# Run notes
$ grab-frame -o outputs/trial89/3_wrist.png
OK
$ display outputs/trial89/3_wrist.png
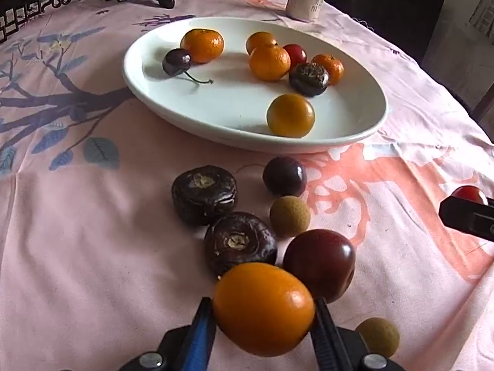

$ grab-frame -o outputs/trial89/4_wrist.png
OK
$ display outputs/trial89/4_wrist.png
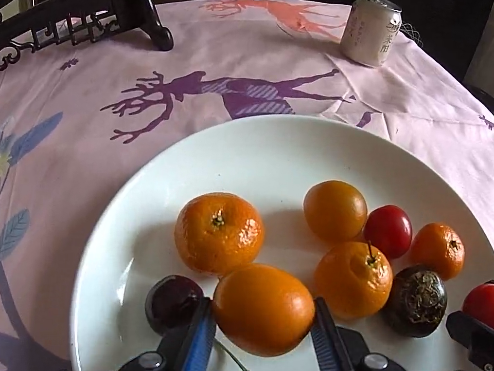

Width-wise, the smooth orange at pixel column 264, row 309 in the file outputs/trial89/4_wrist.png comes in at 38 mm.
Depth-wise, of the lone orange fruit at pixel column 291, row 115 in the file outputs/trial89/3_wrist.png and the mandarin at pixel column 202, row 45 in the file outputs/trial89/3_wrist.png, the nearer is the lone orange fruit.
